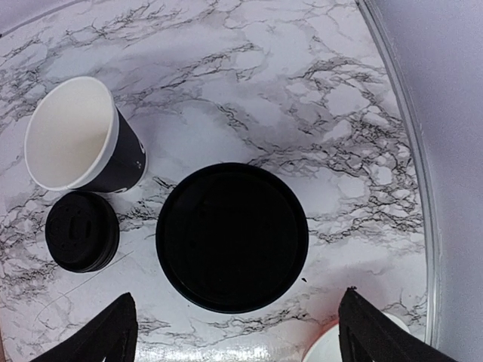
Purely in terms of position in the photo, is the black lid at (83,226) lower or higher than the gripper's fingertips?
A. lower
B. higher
B
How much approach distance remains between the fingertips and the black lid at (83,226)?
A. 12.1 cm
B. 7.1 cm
A
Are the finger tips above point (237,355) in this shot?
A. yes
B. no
A
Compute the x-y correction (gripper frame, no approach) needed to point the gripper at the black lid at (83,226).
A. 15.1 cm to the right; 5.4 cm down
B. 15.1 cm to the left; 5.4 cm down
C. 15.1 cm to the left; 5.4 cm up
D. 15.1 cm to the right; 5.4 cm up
B
